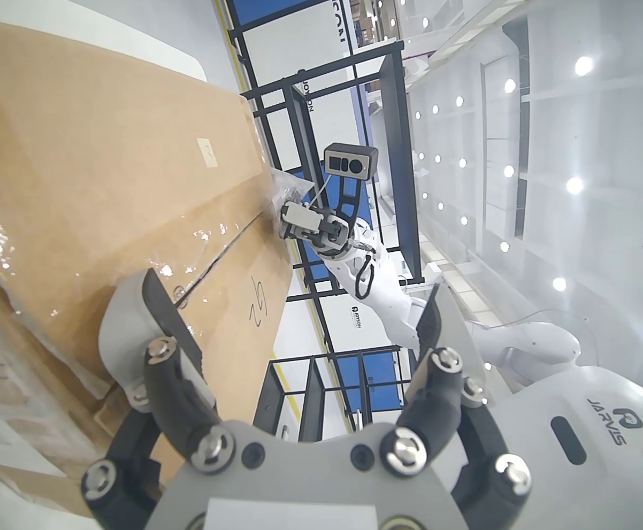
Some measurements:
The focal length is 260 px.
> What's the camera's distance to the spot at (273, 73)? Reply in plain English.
Looks like 2454 millimetres.
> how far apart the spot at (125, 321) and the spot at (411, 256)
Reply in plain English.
Looks like 1076 millimetres.
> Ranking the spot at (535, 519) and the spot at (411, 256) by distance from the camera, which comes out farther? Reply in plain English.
the spot at (411, 256)
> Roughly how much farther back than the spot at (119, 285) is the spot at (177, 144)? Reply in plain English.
The gap is 65 millimetres.
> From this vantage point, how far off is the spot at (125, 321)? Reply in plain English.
It's about 75 millimetres away.
